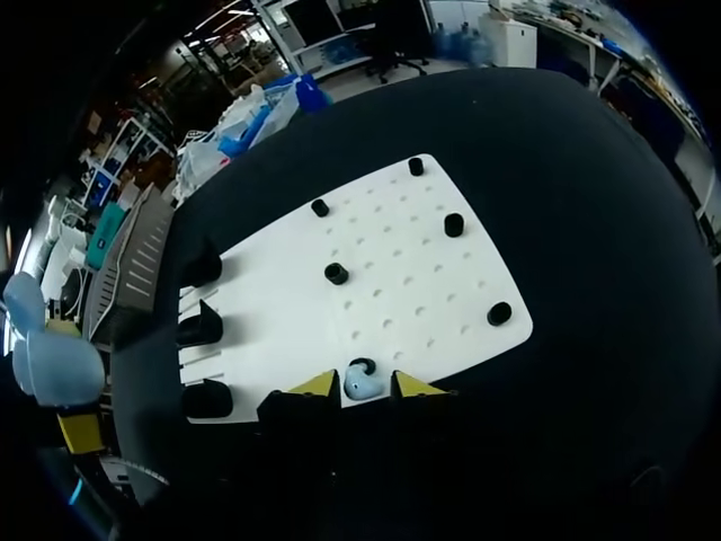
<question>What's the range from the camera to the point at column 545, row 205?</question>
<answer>134 millimeters</answer>
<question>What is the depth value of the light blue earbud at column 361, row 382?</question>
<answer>94 millimeters</answer>
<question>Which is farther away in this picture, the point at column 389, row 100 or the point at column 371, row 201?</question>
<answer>the point at column 389, row 100</answer>
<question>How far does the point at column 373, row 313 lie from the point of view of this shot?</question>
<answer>140 millimeters</answer>
